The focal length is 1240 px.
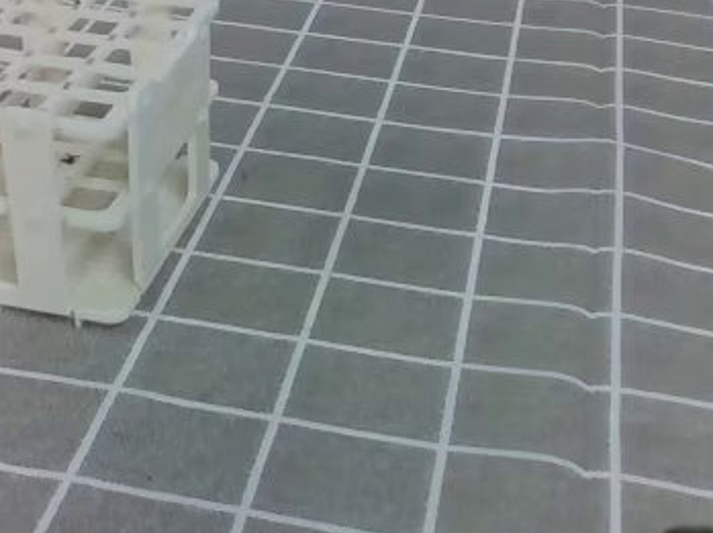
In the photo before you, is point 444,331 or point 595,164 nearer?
point 444,331

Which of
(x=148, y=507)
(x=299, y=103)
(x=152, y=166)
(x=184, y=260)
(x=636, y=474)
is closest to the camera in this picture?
(x=148, y=507)

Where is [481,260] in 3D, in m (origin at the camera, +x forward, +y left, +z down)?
(0.430, -0.042, -0.002)

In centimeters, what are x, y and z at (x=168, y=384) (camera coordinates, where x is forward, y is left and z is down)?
(35.7, 5.4, 3.4)

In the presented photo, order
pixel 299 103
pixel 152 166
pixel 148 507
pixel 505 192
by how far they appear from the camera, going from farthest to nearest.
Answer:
pixel 299 103 → pixel 505 192 → pixel 152 166 → pixel 148 507

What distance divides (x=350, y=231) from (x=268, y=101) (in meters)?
0.106

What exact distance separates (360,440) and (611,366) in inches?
3.49

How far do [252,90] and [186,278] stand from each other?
0.479 ft

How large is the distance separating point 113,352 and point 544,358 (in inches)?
5.18

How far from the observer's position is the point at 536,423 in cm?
35.8

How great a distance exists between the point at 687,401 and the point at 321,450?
0.113 metres

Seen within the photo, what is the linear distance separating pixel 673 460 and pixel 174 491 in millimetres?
139

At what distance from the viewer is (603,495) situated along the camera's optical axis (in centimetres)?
33.5

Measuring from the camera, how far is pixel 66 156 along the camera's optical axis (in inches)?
14.39

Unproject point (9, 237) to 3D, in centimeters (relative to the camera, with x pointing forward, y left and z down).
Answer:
(39.0, 11.0, -0.9)

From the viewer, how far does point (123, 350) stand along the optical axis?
36.9 centimetres

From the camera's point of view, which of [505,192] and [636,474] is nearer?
[636,474]

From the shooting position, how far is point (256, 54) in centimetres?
56.1

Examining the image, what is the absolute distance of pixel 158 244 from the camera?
401 mm

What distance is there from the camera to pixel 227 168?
469 millimetres

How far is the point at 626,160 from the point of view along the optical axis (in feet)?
1.653

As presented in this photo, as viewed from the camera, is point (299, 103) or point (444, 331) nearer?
point (444, 331)

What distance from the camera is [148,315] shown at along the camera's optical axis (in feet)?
1.262
